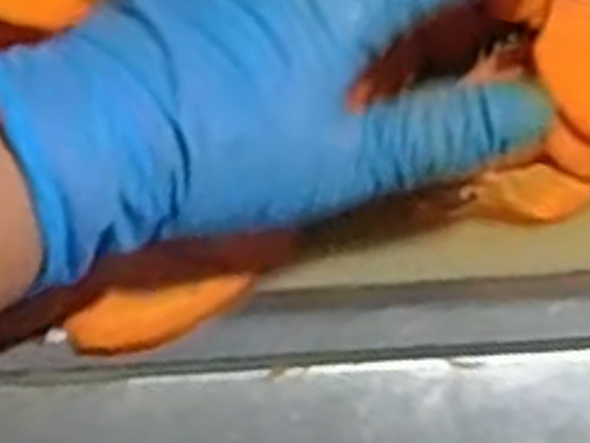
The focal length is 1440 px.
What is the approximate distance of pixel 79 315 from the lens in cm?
38.9

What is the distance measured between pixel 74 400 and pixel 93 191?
0.068 meters

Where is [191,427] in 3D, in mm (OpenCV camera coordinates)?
(-26, 53, 379)

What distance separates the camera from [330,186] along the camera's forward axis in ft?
1.180

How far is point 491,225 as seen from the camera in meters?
0.399

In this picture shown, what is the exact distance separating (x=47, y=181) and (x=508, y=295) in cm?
12.6

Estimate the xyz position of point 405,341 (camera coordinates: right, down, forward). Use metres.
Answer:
(0.029, 0.031, 0.375)

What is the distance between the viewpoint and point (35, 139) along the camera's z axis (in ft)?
1.106

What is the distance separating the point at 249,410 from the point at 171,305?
0.035m

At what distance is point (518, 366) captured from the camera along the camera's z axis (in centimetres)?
37.5

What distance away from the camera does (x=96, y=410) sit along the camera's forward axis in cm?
38.1

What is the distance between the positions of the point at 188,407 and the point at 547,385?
0.093 meters

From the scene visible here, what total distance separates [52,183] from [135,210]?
0.87 inches

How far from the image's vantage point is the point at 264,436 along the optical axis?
37.8 cm

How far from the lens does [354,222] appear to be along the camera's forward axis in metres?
0.406

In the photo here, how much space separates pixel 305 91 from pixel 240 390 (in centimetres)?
8.2

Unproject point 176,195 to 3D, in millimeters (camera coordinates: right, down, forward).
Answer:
(-29, -6, 354)

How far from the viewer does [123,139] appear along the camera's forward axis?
1.130 ft
